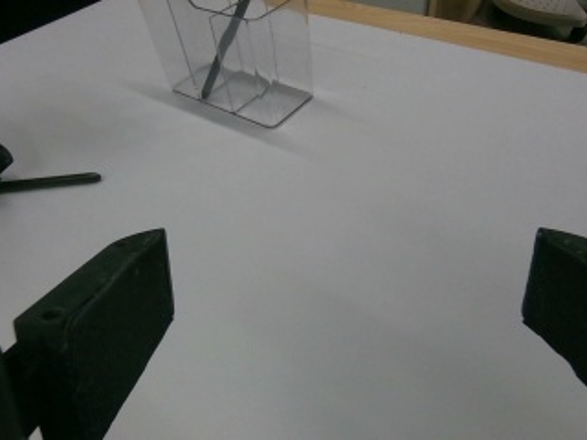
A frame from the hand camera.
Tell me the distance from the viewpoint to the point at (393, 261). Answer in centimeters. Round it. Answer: 22 cm.
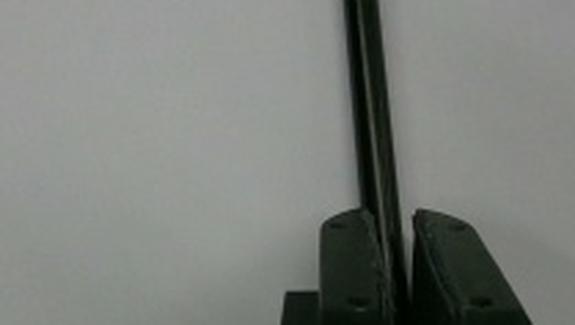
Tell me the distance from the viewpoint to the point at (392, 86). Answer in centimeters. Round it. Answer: 12 cm.
